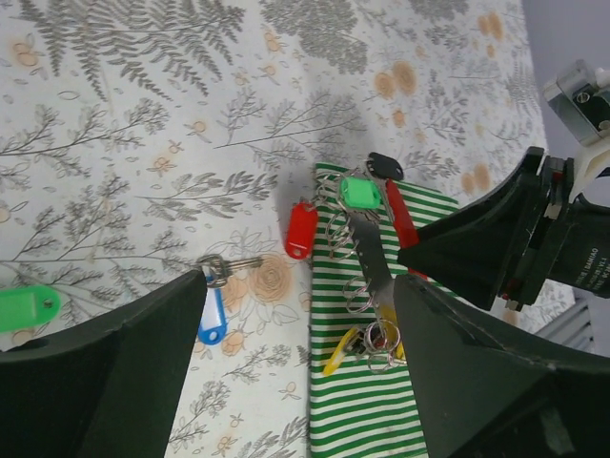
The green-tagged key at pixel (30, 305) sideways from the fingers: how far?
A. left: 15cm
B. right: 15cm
A. left: 15cm

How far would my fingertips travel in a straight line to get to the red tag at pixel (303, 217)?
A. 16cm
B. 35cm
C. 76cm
A. 16cm

